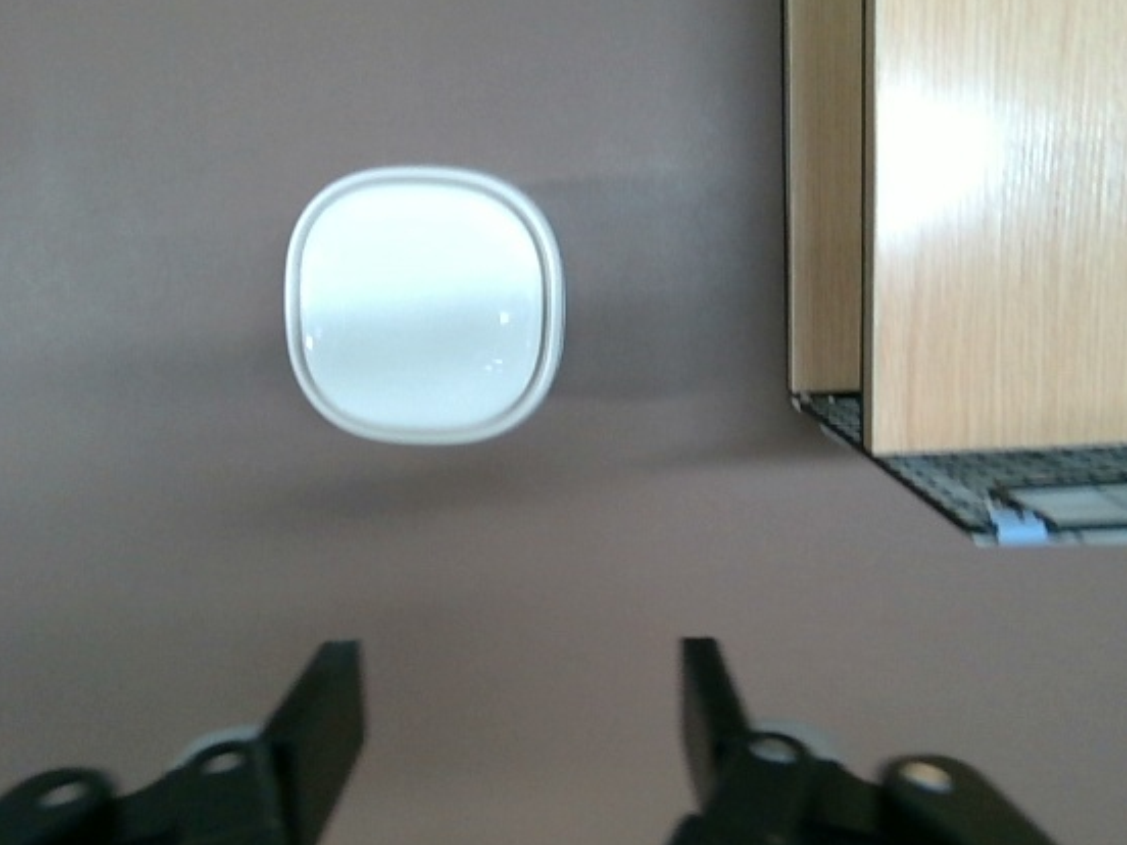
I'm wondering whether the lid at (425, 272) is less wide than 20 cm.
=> yes
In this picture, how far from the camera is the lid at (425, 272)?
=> 36.9 cm
